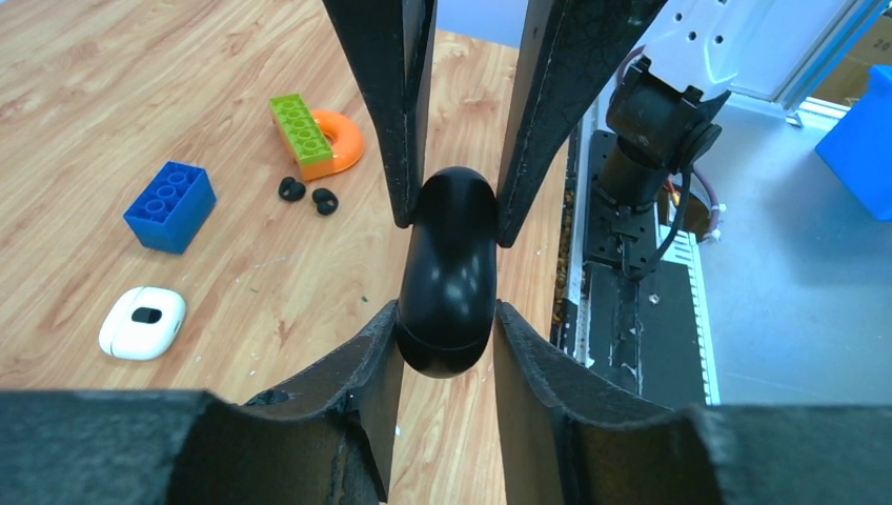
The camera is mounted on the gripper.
How far forward, along the gripper's axis, is the white charging case seen at (140, 326) from the tips of the jaws? Roughly is fine.

7 centimetres

Question for the scene: gripper goes 9 centimetres ahead in its facing direction — is the blue brick seen at (165, 216) still beyond it?

yep

How far should the end effector advance along its axis to be level with the green brick seen at (305, 136)? Roughly is fine.

28 centimetres

Please say whether the blue brick seen at (165, 216) lies to the right of the robot's hand.

nope

Looking at the gripper, is the green brick seen at (305, 136) off to its left or its right?

left

how far left-right is the white charging case seen at (140, 326) relative to the hand
Roughly is fine.

21 centimetres to the left

